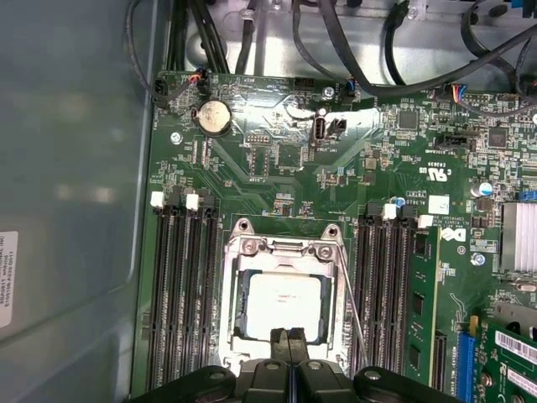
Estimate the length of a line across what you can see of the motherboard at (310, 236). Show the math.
Physical size ≈ 23.2 cm
Opposite edges: (143, 234), (524, 239)
Size in the image = √((524 - 143)² + (239 - 234)²) = 381 px
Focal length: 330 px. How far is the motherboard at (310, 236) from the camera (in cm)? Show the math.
Depth = focal length · physical size / size in the image = 330 · 23.2 / 381 = 20.1 cm
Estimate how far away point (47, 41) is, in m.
0.115
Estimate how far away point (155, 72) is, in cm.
21.1
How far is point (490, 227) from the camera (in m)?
0.209
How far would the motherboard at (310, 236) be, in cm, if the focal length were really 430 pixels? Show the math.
Depth = focal length · physical size / size in the image = 430 · 23.2 / 381 = 26.2 cm
